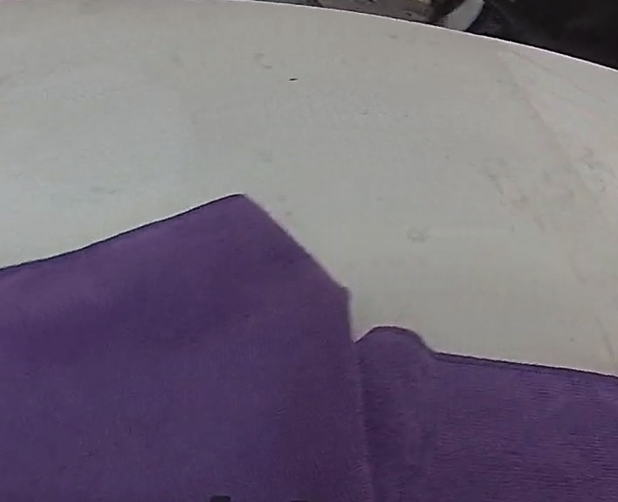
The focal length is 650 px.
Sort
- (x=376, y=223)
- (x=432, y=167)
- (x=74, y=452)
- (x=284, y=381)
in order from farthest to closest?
(x=432, y=167), (x=376, y=223), (x=284, y=381), (x=74, y=452)

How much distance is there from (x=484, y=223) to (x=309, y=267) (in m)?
0.122

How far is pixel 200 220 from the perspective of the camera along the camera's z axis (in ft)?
0.919

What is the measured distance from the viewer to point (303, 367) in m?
0.233

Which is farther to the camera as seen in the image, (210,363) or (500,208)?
(500,208)

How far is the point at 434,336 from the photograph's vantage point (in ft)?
0.911

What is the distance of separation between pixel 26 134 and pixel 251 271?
15.1 cm

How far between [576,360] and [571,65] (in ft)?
1.131

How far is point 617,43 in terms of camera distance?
936mm

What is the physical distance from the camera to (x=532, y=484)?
23.6 cm

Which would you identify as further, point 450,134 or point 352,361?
point 450,134

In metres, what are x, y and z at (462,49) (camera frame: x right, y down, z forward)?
(0.121, -0.162, 0.490)

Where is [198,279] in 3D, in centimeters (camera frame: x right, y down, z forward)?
(-4.4, 1.1, 25.7)

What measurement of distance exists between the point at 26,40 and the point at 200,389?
0.921ft

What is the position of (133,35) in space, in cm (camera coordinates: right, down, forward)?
(-11.1, -14.4, 40.0)

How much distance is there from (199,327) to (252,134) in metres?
0.140

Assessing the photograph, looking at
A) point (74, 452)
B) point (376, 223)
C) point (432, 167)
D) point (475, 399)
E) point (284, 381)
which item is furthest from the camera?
point (432, 167)

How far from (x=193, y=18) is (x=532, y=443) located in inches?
13.61

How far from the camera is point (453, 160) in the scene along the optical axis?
1.232 feet

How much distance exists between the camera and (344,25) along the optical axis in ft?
1.534

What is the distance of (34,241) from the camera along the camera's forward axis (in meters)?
0.266

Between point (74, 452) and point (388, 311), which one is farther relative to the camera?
point (388, 311)

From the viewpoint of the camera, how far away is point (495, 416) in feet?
0.835
